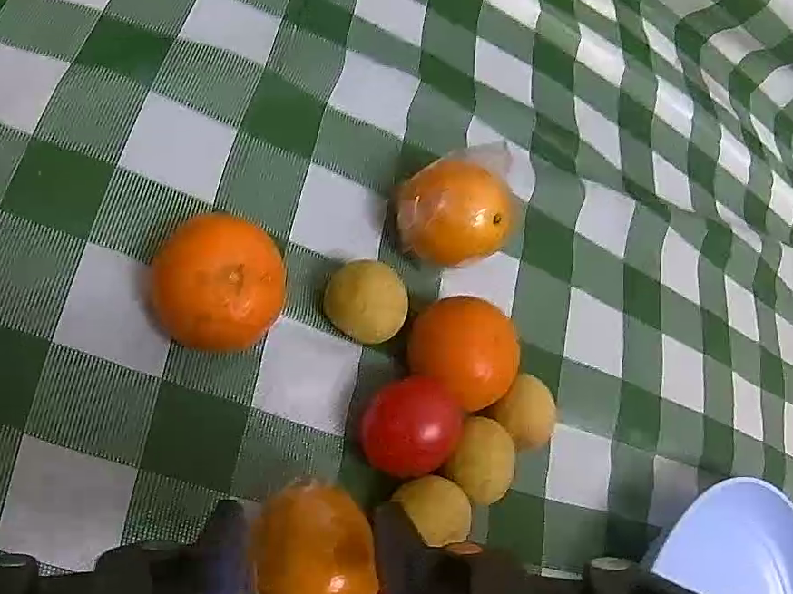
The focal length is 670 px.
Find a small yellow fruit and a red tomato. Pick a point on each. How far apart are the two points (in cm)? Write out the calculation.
Small yellow fruit: pixel (364, 303), depth: about 20.7 cm
Red tomato: pixel (414, 418), depth: about 19.8 cm
Gap across the image: about 3.8 cm
Depth gap = 20.7 - 19.8 = 0.9 cm
Total distance = sqrt(gap across the image^2 + depth gap^2) = sqrt(3.8^2 + 0.9^2) = 3.9 cm
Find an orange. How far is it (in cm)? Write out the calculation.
Pixel: (218, 278)
Edge pixels: (217, 213), (217, 351)
Span in pixels = 351 - 213 = 138 px
Physical span: about 3.8 cm
Depth = focal length * physical span / span in pixels = 670 * 3.8 / 138 = 18.4 cm
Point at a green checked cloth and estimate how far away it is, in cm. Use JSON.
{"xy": [741, 0], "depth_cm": 33.5}
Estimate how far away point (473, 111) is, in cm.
26.9
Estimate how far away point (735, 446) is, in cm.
29.3
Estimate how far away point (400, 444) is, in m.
0.198
